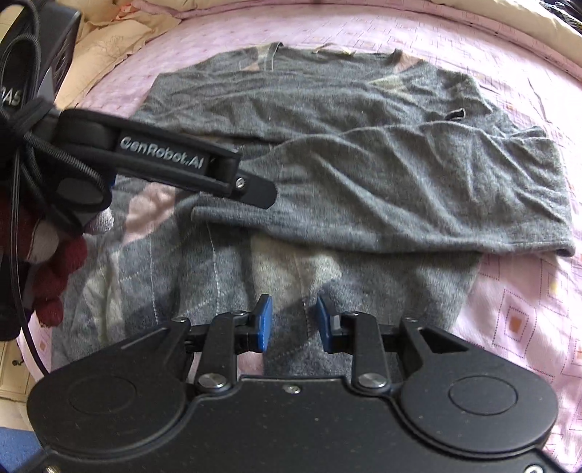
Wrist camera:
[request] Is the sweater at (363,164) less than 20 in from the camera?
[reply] yes
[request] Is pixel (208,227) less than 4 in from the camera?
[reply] no
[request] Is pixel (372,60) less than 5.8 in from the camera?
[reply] no
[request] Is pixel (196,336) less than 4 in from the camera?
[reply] yes
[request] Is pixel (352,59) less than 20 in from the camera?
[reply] yes
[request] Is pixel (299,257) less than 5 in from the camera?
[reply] no
